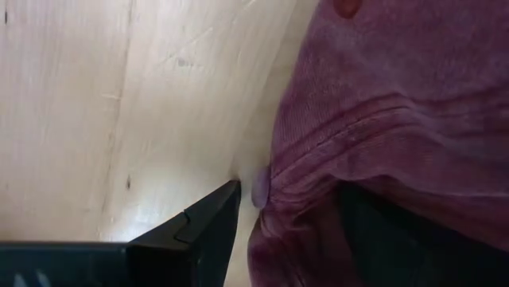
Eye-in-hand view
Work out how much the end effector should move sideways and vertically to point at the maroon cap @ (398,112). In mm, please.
right: 31 and up: 39
